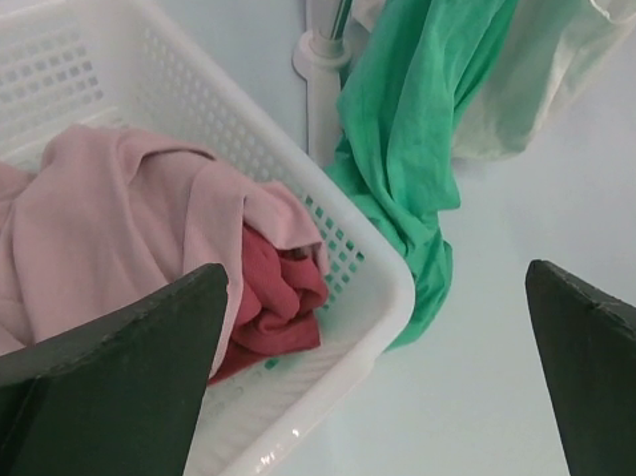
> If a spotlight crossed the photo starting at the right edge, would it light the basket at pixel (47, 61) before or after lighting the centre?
after
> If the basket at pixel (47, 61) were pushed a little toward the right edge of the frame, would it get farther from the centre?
no
